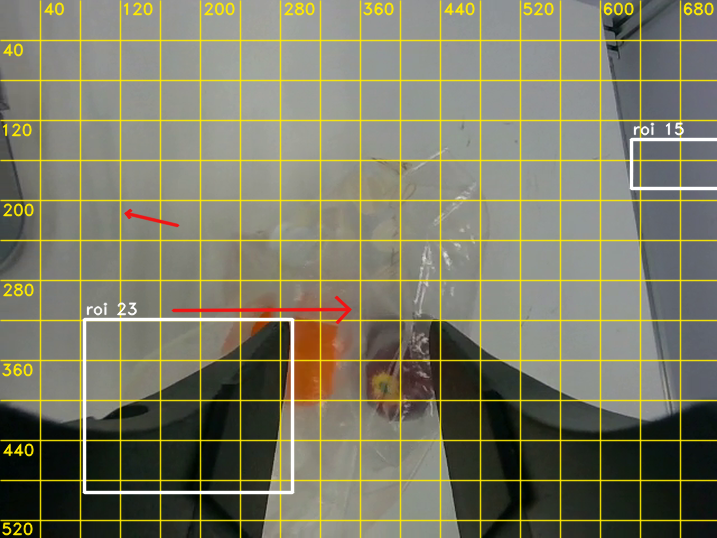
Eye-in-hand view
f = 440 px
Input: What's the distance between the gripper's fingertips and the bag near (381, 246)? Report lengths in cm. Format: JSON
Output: {"estimate_cm": 24}
